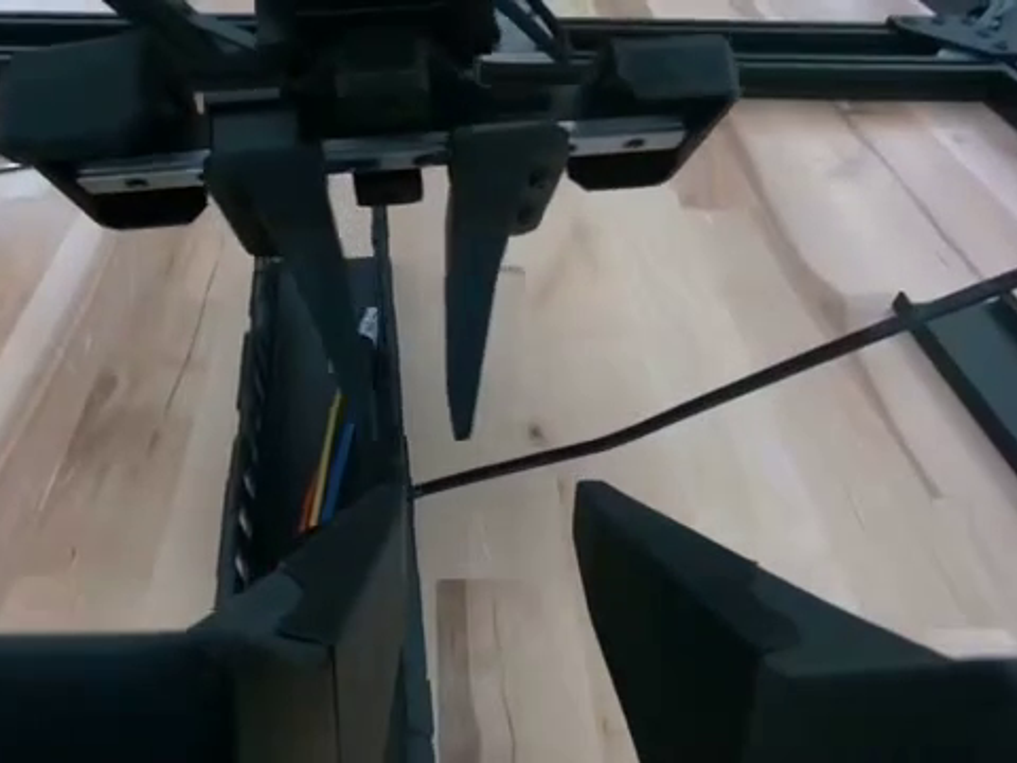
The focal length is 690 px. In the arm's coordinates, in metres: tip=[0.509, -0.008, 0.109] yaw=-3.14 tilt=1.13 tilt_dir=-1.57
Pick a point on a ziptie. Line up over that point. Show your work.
Ziptie: at (742, 382)
Where the gripper would land: (463, 729)
Gap right in the picture ≈ 0.115 m
Gap up in the picture ≈ 0.130 m
Picture right, in the arm's axes = (cos(yaw), sin(yaw)) = (cos(-3.14), sin(-3.14)) = (-1.000, -0.002)
Picture up, in the arm's axes = (-sin(yaw), cos(yaw)) = (0.002, -1.000)
Move = gap right * picture right + gap up * picture up = 0.115 * (-1.000, -0.002) + 0.130 * (0.002, -1.000) = (-0.115, -0.130) m
Goal = tip + move = (0.509, -0.008) + (-0.115, -0.130) = (0.394, -0.138) m
Length of the move = sqrt((-0.115)^2 + (-0.130)^2) = 0.174 m
Already lined up (within 0.02 m)? 0.174 >= 0.02, so no
